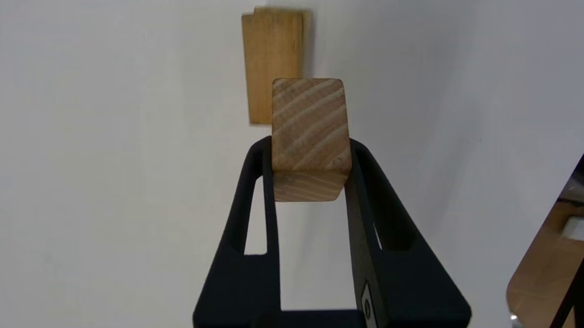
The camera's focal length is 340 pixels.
1. what depth is the spot at pixel 102,49 at
Report lengths in metres.
about 0.228 m
2. The spot at pixel 30,167 is how far from the camera (metres)?
about 0.280 m
3. Who is nearer to the camera, the spot at pixel 307,46 or the spot at pixel 72,268?
the spot at pixel 307,46
4. What's the depth of the spot at pixel 346,87 in this frame (metres)?
about 0.221 m
